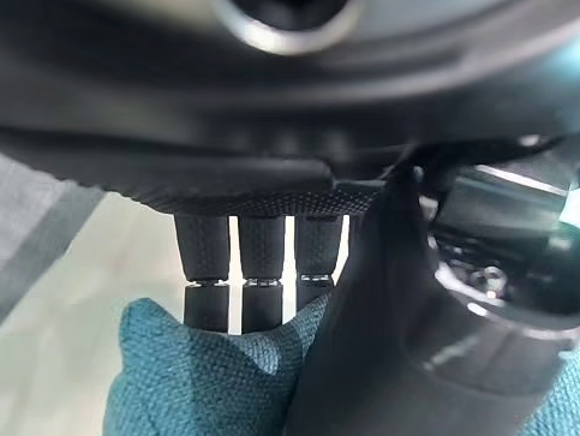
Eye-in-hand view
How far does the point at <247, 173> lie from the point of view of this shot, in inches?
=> Looks like 2.7 inches.
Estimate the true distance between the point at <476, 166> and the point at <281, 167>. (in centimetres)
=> Looks like 3.4 centimetres.
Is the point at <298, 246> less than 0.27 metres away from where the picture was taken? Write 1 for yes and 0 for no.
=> 1
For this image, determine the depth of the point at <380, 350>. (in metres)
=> Close to 0.065 metres.
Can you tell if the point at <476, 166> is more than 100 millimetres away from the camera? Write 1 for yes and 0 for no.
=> 0
